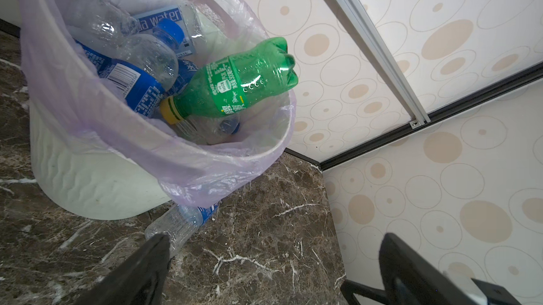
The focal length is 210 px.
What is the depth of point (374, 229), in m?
0.776
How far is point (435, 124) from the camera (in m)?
0.740
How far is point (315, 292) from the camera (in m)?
0.585
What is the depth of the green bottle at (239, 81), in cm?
24.5
